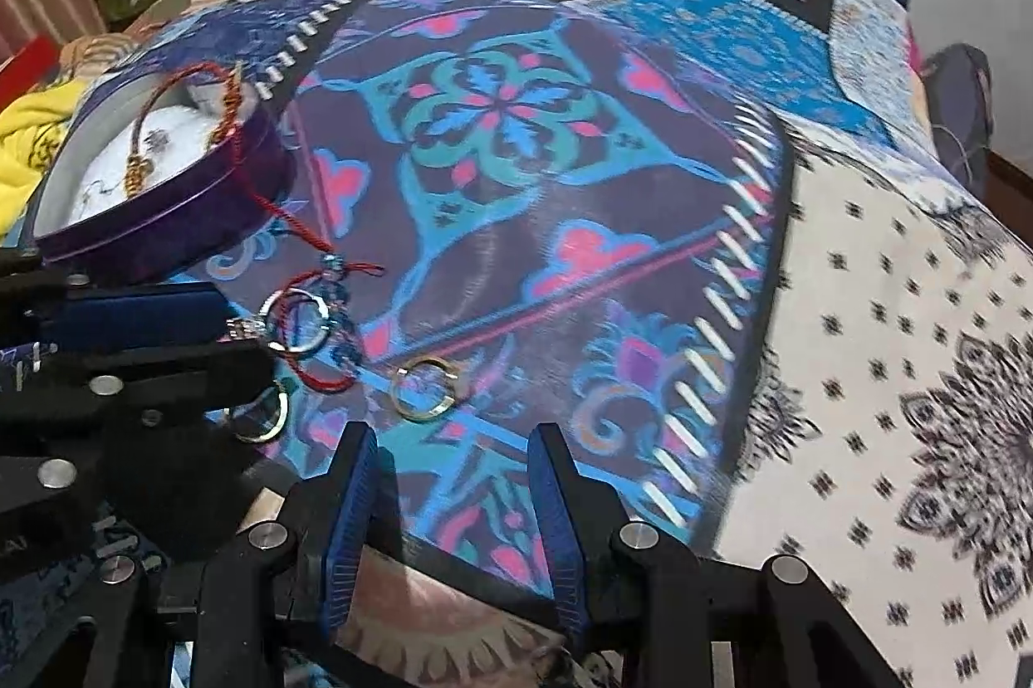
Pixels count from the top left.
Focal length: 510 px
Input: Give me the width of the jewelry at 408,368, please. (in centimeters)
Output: The width of the jewelry at 408,368 is 2cm.
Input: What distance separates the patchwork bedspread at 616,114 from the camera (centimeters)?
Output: Relative to the camera, the patchwork bedspread at 616,114 sits at a depth of 16cm.
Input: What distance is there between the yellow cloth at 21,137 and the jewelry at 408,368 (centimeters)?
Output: The straight-line distance between the yellow cloth at 21,137 and the jewelry at 408,368 is 53cm.
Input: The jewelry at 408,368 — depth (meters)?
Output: The depth of the jewelry at 408,368 is 0.14m.
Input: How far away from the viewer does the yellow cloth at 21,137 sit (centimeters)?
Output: The yellow cloth at 21,137 lies at roughly 37cm from the camera.
